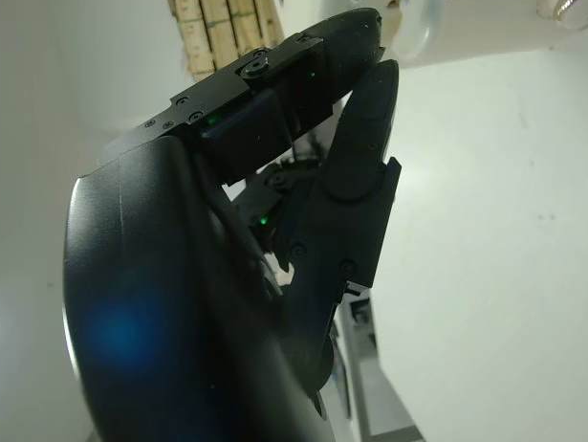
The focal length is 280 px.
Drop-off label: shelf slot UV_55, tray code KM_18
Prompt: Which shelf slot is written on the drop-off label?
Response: Shelf slot UV_55

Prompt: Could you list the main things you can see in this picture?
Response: There's a black robotic hand with jointed fingers, small green lights, a blue glow, some tan sticks and a broad white surface.

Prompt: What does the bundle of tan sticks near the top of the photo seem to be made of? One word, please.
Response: Bamboo

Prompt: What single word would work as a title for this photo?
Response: Gripper

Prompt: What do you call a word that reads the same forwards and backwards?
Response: A palindrome

Prompt: Identify whichever of the spot at (x=435, y=132) and the point at (x=421, y=24) lies farther from the camera.
Response: spot at (x=435, y=132)

Prompt: What depth does the camera see the spot at (x=541, y=357) at? In m, please. Number only.
Response: 0.25

